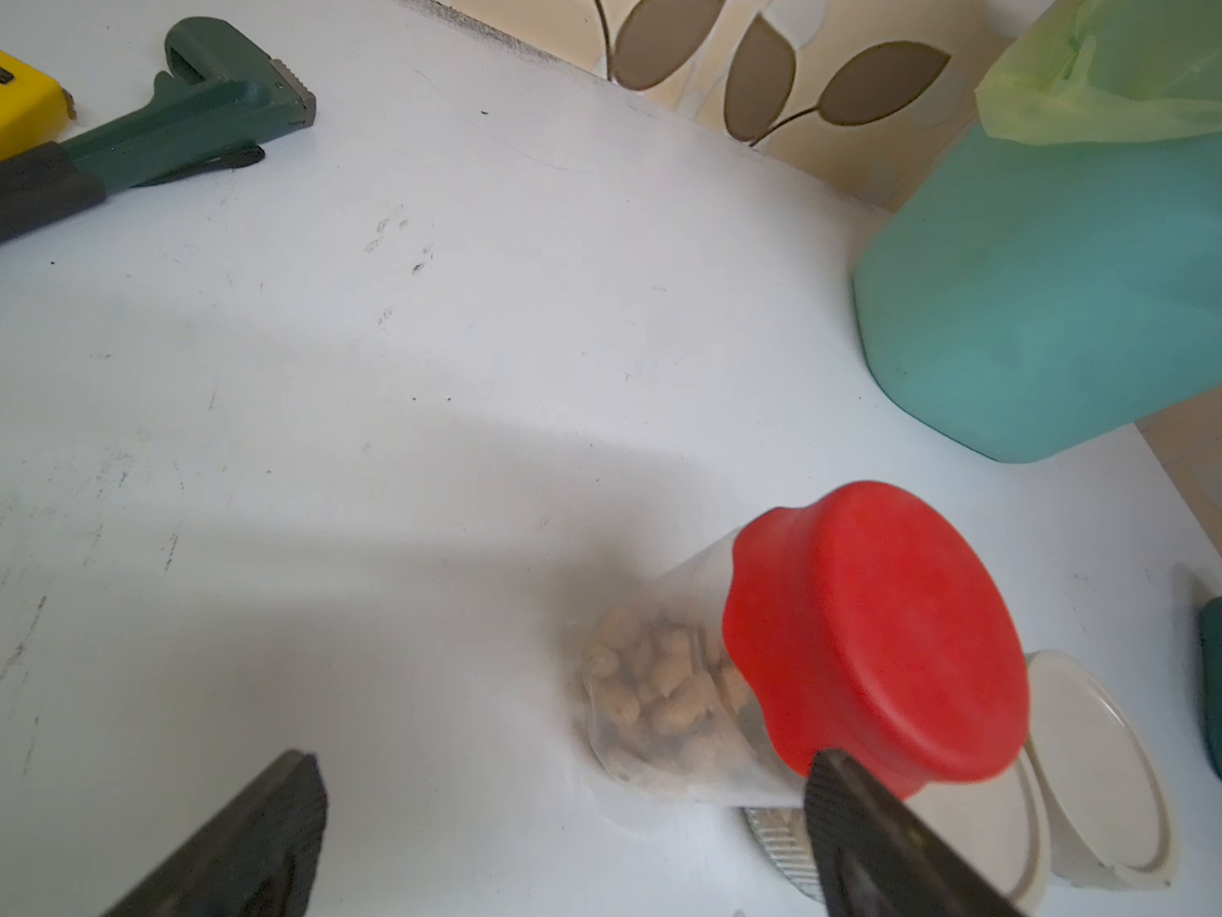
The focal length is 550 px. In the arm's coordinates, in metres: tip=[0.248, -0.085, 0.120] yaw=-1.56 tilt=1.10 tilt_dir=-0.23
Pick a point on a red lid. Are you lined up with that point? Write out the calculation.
Red lid: at (877, 632)
Spot straight below the gripper: (428, 811)
Gap right in the picture ~ 0.065 m
Gap up in the picture ~ 0.026 m
Picture right, in the arm's axes = (cos(yaw), sin(yaw)) = (cos(-1.56), sin(-1.56)) = (0.011, -1.000)
Picture up, in the arm's axes = (-sin(yaw), cos(yaw)) = (1.000, 0.011)
Move = gap right * picture right + gap up * picture up = 0.065 * (0.011, -1.000) + 0.026 * (1.000, 0.011) = (0.027, -0.065) m
Target = tip + move = (0.248, -0.085) + (0.027, -0.065) = (0.275, -0.150) m
Length of the move = sqrt(0.027**2 + (-0.065)**2) = 0.070 m
Lined up (within 0.02 m)? 0.070 >= 0.02, so no
